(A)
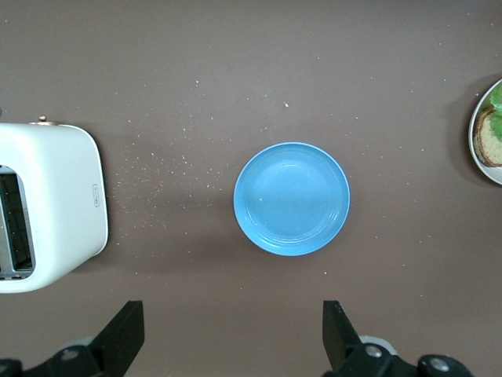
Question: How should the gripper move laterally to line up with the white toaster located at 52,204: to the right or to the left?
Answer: Left.

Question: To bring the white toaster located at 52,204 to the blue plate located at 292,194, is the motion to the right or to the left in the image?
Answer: Right.

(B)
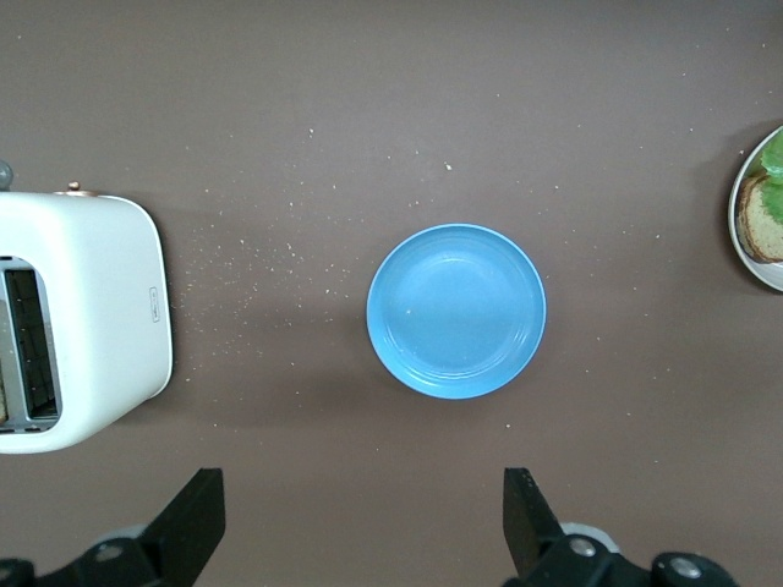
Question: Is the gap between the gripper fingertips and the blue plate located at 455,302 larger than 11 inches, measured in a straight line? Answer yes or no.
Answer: Yes.

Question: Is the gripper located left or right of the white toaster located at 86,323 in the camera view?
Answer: Right.

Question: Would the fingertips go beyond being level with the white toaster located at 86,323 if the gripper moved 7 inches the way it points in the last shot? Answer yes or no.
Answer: No.

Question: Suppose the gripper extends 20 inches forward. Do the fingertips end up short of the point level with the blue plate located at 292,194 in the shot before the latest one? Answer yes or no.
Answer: No.

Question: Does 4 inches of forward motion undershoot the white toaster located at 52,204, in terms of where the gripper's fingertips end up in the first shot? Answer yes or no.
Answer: Yes.

